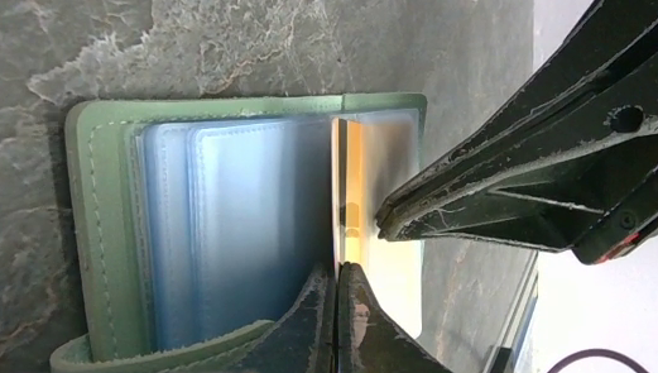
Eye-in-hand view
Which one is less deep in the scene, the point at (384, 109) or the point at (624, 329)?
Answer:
point at (384, 109)
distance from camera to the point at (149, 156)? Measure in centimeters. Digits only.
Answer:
10.6
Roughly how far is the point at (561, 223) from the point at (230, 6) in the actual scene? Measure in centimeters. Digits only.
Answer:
14.5
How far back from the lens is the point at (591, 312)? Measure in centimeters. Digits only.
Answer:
62.6
